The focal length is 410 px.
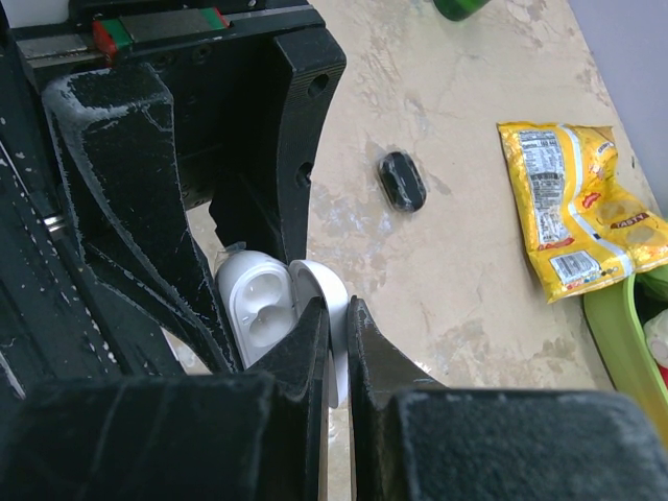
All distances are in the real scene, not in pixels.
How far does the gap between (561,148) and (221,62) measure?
513 millimetres

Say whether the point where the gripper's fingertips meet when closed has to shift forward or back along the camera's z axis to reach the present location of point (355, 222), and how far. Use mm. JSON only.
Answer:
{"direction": "forward", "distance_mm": 274}

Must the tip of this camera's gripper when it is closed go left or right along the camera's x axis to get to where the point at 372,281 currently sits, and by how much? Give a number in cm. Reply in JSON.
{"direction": "right", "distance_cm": 3.2}

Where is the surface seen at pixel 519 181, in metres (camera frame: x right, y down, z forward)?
(0.218, -0.093, 0.503)

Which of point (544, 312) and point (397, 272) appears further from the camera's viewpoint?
point (544, 312)

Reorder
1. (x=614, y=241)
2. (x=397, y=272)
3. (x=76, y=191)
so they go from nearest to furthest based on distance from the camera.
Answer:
1. (x=76, y=191)
2. (x=397, y=272)
3. (x=614, y=241)

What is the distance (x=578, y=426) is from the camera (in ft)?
0.102

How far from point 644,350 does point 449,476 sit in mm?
548

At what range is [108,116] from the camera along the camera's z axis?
0.081 metres

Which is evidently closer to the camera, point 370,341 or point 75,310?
point 370,341

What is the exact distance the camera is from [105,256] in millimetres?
139

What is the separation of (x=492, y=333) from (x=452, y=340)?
2.23 inches

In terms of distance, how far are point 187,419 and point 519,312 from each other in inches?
20.39

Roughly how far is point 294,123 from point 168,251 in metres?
0.052

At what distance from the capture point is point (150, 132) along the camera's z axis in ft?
0.294

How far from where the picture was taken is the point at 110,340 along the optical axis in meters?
0.324

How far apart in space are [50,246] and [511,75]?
558 millimetres

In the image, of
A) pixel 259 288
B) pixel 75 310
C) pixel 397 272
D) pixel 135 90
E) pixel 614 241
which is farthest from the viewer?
pixel 614 241

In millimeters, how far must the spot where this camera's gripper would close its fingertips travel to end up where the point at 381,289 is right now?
280

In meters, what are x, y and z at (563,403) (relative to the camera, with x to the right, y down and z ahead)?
(0.017, 0.012, 0.032)

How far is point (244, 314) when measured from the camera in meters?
0.138

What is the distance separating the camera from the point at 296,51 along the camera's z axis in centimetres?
10.7

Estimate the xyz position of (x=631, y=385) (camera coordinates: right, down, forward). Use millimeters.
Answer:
(357, 159, 500)

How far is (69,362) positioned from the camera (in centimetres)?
30.9

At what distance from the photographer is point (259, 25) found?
104mm

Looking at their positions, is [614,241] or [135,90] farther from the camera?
[614,241]

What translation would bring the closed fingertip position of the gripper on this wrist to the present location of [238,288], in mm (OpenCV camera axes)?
(-32, -8, -15)
